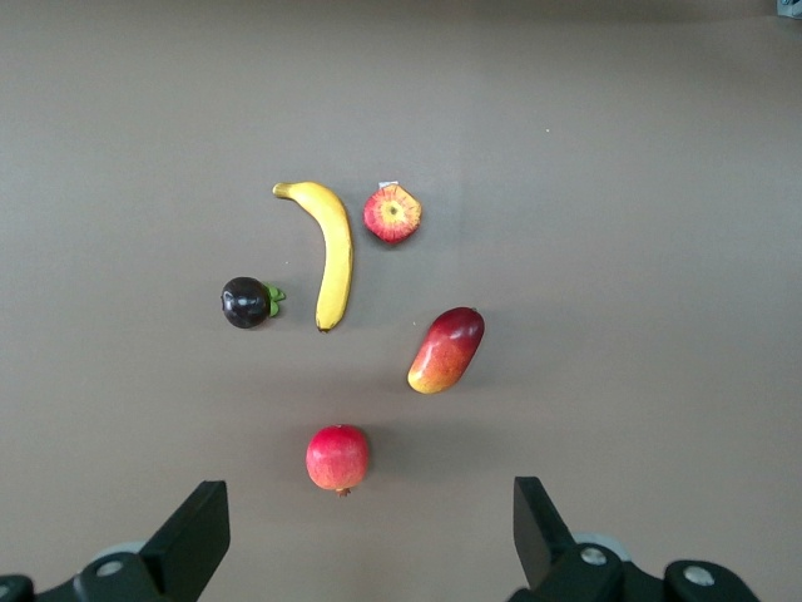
<question>Would a gripper starting at the left edge of the image have less or more risk of hitting the dark purple mangosteen than one at the right edge?</question>
<answer>More</answer>
<question>If the image were mirrored left-to-right, which side would the dark purple mangosteen be on relative to the apple, left or right?</question>
<answer>Right</answer>
<question>In a NumPy image array indexed as img[row, col] with row 0 at the top, is the row index of the red pomegranate larger than that of the red-and-dark mango?</question>
<answer>Yes</answer>
